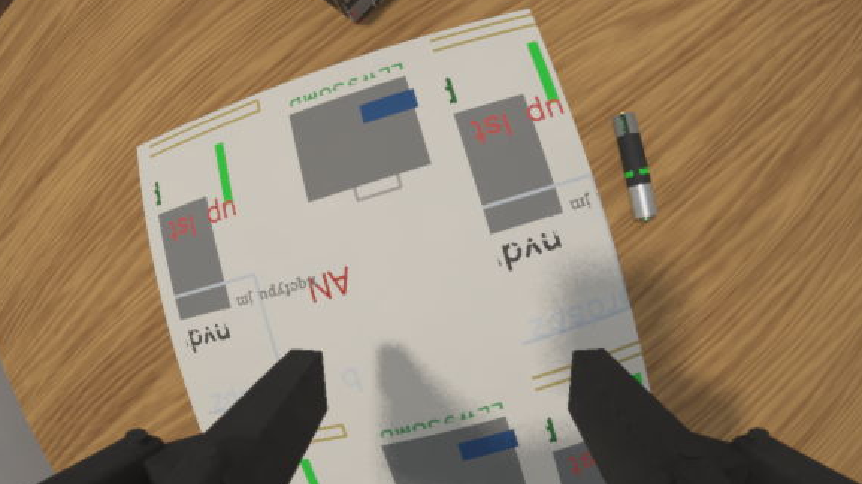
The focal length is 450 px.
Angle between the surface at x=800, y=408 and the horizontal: 0 degrees
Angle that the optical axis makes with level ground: 85 degrees
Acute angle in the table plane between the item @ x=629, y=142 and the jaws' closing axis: 80 degrees
